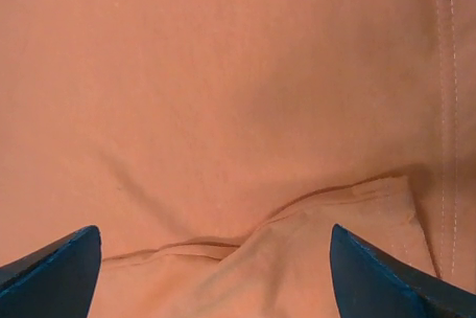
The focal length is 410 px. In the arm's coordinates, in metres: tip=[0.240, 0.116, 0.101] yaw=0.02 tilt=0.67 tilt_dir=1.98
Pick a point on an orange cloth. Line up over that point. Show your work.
Orange cloth: at (213, 100)
Spot straight below the gripper: (267, 179)
Offset right in the image: about -0.031 m
Offset up in the image: about 0.043 m
Image right, in the arm's axes = (cos(yaw), sin(yaw)) = (cos(0.02), sin(0.02)) = (1.000, 0.020)
Image up, in the arm's axes = (-sin(yaw), cos(yaw)) = (-0.020, 1.000)
Move = offset right * image right + offset up * image up = -0.031 * (1.000, 0.020) + 0.043 * (-0.020, 1.000) = (-0.032, 0.042) m
Goal = tip + move = (0.240, 0.116) + (-0.032, 0.042) = (0.208, 0.158) m
Length of the move = sqrt((-0.032)^2 + 0.042^2) = 0.053 m
Lined up before the move (within 0.02 m)? 0.053 >= 0.02, so no
